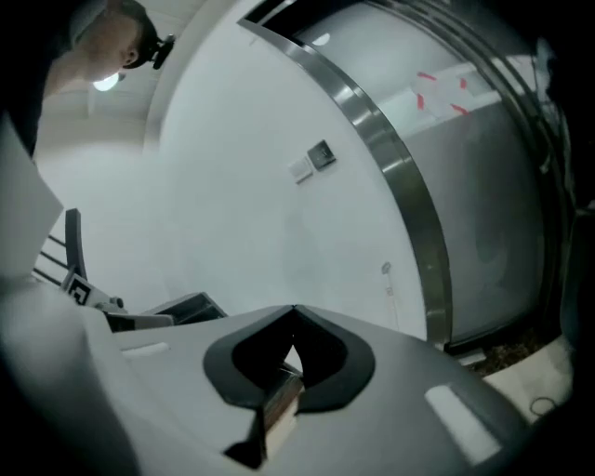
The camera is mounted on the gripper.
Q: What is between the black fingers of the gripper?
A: A narrow brown and cream object
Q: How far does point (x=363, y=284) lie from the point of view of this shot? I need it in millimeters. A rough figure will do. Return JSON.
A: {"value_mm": 519}
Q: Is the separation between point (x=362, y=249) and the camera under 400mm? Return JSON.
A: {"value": false}
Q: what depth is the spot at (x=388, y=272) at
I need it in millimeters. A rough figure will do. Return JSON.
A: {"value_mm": 464}
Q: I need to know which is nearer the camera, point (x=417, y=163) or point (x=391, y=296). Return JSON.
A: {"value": "point (x=417, y=163)"}
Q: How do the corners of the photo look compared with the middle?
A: The corners are much darker than the middle, fading to black.
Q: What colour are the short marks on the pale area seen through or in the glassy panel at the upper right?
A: Red
